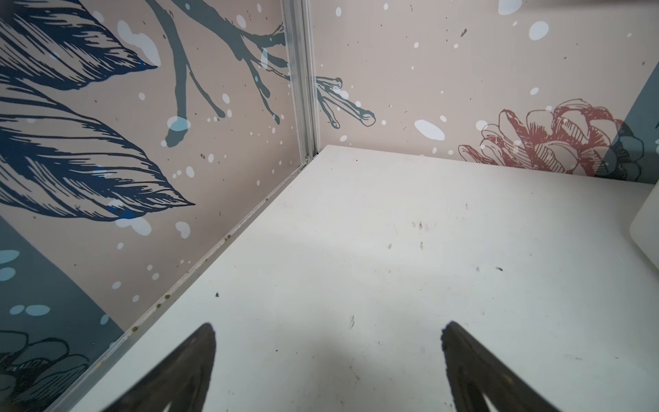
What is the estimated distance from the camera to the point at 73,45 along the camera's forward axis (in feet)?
0.66

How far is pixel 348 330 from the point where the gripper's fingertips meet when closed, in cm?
14.0

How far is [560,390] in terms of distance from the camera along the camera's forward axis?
17.5 cm

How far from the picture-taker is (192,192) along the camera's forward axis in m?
0.33

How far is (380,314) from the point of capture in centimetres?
22.9

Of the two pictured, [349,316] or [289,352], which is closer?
[289,352]

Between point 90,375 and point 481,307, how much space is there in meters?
0.40

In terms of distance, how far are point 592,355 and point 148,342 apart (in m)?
0.39

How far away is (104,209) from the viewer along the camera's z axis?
0.24m

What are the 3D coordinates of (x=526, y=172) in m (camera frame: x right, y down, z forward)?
(0.357, -0.049, 0.416)

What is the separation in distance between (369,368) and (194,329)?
0.17 metres

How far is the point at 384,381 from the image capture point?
0.18 meters

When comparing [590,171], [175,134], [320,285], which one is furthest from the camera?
[590,171]

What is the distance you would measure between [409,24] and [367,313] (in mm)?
444

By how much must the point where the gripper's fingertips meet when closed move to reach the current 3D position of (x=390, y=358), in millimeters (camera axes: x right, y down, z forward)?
(55, 75, 104)

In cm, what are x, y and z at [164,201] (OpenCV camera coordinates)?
(-20.9, 0.1, 29.6)

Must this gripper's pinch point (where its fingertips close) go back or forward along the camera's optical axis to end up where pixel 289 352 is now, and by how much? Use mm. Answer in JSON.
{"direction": "forward", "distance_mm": 112}

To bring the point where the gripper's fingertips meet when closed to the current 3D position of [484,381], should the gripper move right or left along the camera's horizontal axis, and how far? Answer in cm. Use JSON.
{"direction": "right", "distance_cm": 4.9}

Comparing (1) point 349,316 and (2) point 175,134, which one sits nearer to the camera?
(1) point 349,316

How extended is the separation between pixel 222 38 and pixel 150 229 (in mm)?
265

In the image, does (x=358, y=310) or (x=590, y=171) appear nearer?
(x=358, y=310)

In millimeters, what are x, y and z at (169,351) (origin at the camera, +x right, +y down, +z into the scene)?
(-145, 128, 211)

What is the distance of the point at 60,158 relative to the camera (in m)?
0.21

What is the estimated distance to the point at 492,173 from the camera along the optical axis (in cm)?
42.0

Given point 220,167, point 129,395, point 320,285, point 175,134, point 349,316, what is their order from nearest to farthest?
point 129,395 → point 349,316 → point 320,285 → point 175,134 → point 220,167

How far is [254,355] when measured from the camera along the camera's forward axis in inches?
8.10

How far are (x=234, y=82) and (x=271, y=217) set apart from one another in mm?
206
